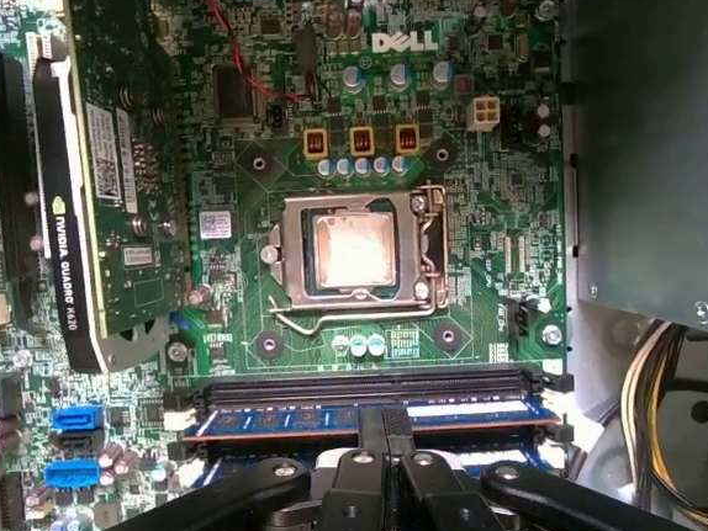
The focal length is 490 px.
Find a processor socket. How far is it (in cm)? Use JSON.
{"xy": [364, 253], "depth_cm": 19.8}
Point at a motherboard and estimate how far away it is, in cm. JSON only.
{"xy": [294, 178], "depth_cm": 20.0}
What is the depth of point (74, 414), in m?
0.200
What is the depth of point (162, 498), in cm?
21.0
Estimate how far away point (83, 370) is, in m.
0.141
